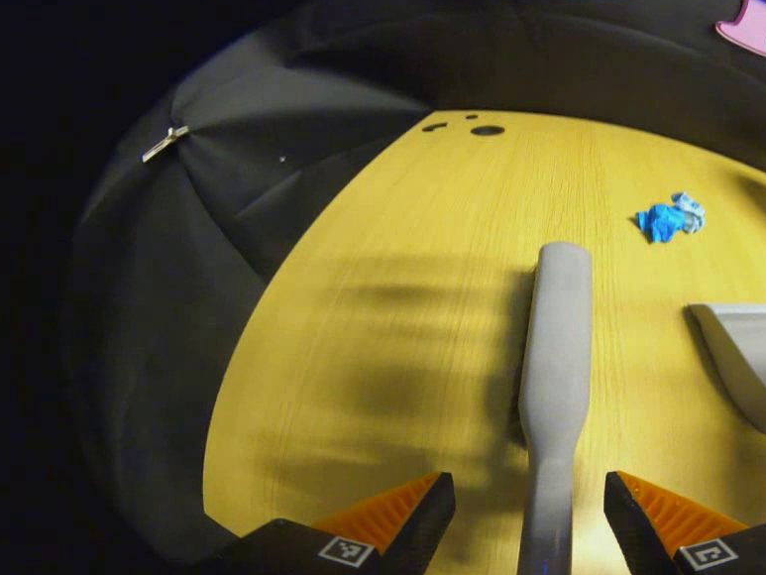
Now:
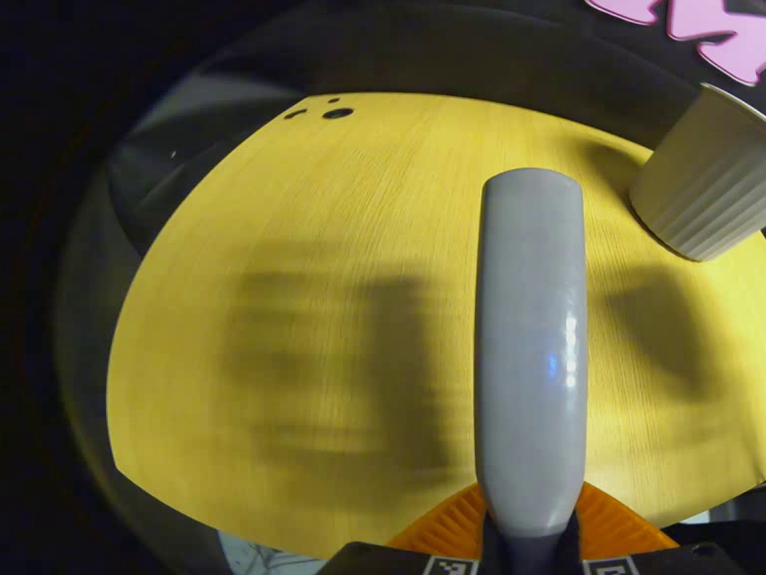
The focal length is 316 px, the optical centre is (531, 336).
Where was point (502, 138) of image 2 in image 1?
[675, 173]
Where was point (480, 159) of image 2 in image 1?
[663, 191]
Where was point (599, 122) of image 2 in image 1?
[748, 158]
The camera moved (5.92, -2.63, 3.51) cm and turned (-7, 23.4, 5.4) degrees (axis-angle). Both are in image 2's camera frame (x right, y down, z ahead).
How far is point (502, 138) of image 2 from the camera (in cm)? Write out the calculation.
In image 1: (675, 173)
Lens distortion: too large to triangulate
Depth ≈ 32.8 cm
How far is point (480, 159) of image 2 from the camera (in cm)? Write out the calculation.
In image 1: (663, 191)
Lens distortion: too large to triangulate
Depth ≈ 29.2 cm
